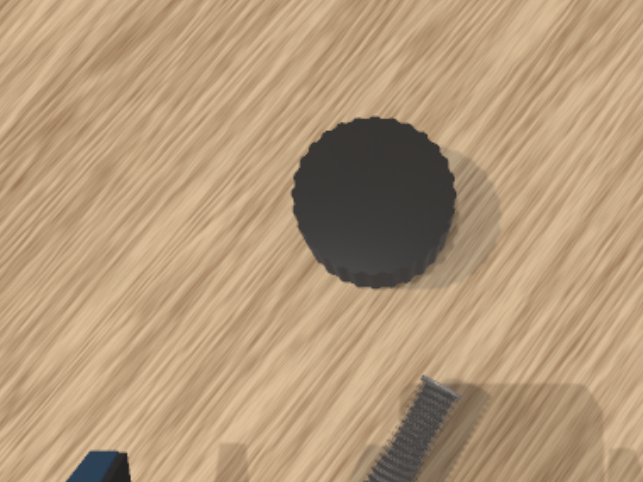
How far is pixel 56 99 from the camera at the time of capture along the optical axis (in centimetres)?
22.3

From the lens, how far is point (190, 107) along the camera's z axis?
0.717 ft

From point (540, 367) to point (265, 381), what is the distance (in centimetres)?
7.4

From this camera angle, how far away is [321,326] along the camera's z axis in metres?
0.20

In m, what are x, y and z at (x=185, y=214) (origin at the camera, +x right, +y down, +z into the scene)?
(-0.037, -0.007, 0.211)

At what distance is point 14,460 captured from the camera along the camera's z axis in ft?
0.66

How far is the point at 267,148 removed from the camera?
213 mm

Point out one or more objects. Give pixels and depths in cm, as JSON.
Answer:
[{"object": "cap", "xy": [374, 201], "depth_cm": 18.4}]

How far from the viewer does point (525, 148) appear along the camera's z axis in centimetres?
20.6

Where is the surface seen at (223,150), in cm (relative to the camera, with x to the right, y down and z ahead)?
(-2.8, -2.6, 21.4)

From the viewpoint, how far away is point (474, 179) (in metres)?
0.20

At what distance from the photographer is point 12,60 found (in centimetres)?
22.7

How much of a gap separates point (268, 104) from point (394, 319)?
2.85 inches
